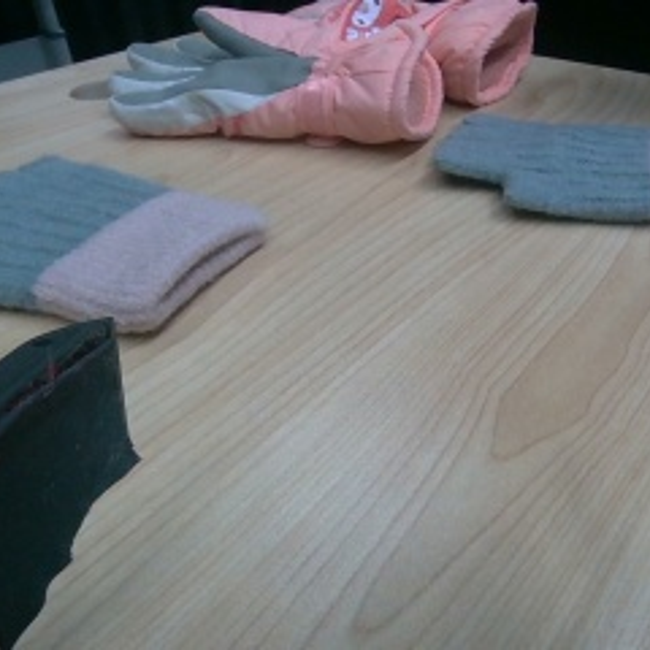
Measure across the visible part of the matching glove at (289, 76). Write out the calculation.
True size ~ 19.4 cm
Edge pixels: (131, 71), (440, 82)
Apparent size = sqrt((440 - 131)**2 + (82 - 71)**2) = 309 px
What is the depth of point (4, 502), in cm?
6.4
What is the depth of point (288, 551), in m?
0.14
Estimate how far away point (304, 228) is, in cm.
25.9
